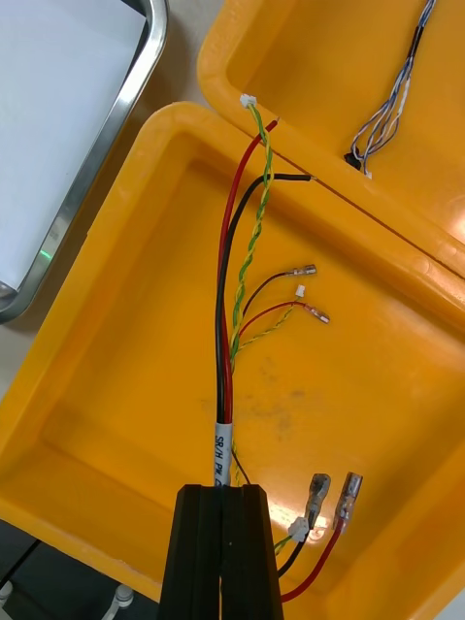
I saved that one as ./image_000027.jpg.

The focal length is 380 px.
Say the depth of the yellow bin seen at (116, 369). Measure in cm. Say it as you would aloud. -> Thirty-one centimetres.
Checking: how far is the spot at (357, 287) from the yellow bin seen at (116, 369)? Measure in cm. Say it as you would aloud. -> Twenty centimetres.
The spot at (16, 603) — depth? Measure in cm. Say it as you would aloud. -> One hundred twenty-nine centimetres.
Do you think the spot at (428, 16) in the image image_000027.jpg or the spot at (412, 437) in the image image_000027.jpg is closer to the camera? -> The spot at (428, 16) in the image image_000027.jpg.
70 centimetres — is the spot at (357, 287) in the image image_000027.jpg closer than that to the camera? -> Yep.
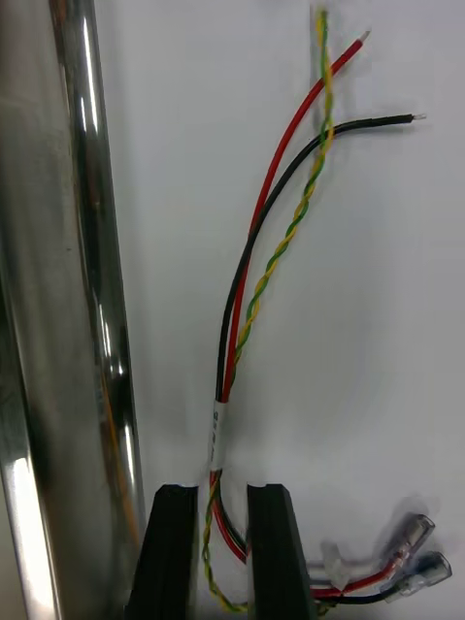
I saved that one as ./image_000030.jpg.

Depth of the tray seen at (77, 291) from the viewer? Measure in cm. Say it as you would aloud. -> Ten centimetres.
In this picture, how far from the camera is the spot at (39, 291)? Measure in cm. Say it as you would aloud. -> Nine centimetres.
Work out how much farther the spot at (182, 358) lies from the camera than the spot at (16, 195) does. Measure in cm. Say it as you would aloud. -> Three centimetres.
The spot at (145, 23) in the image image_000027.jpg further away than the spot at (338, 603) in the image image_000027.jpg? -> Nope.
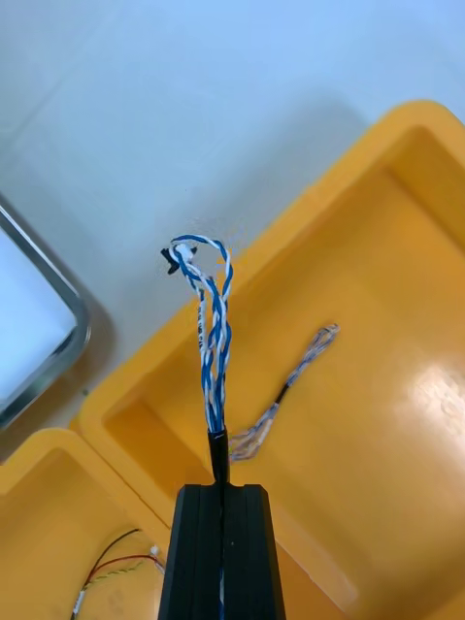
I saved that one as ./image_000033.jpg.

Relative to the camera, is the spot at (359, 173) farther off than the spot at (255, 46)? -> Nope.
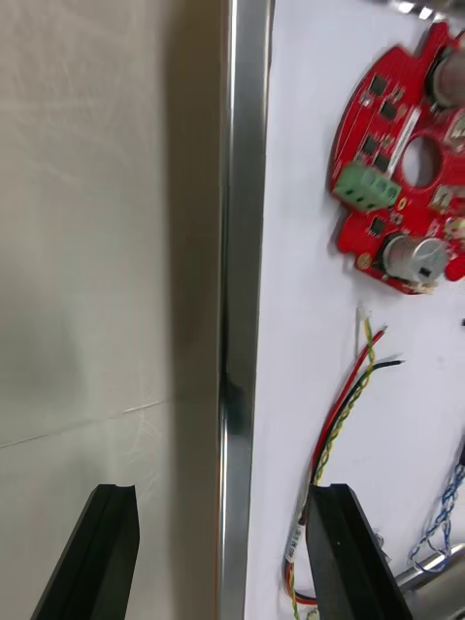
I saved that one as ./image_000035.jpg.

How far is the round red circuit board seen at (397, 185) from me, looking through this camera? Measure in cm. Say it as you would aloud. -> Fourteen centimetres.
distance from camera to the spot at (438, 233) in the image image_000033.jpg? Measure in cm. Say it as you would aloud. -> Twenty-nine centimetres.
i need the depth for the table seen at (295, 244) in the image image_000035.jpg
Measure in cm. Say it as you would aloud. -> Fourteen centimetres.
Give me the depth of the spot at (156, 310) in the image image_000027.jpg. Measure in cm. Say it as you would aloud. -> Thirty centimetres.
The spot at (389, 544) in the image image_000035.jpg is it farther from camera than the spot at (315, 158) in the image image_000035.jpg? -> Yep.
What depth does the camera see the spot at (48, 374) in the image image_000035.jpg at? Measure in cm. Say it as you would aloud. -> Eleven centimetres.
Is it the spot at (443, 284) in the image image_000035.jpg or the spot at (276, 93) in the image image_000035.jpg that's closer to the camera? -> The spot at (276, 93) in the image image_000035.jpg.
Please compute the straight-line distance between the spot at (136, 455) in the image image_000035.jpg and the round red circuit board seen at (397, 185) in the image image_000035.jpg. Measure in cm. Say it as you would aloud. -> Fourteen centimetres.
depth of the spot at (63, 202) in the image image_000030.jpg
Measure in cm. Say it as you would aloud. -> Ten centimetres.
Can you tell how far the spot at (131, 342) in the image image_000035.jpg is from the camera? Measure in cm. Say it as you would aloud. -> Twelve centimetres.
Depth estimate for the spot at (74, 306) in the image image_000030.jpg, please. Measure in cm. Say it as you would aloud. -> Ten centimetres.
